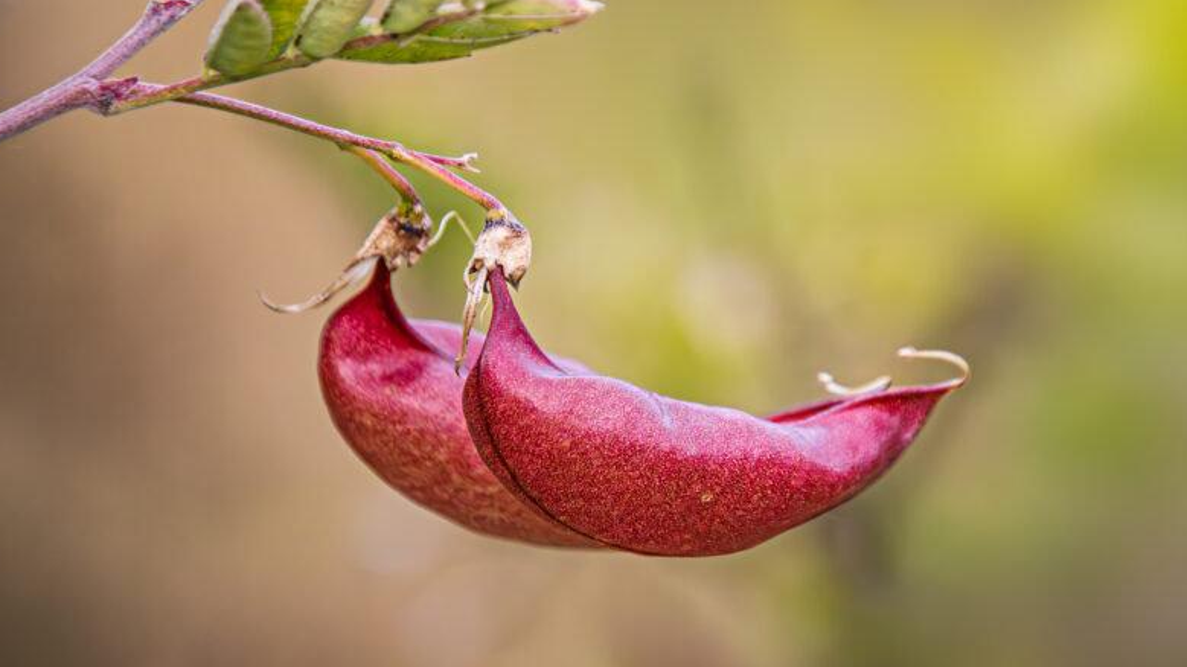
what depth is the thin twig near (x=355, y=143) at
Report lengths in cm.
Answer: Approx. 12.9 centimeters.
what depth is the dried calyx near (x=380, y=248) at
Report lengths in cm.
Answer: Approx. 16.0 centimeters.
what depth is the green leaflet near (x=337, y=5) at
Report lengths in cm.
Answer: Approx. 12.3 centimeters.
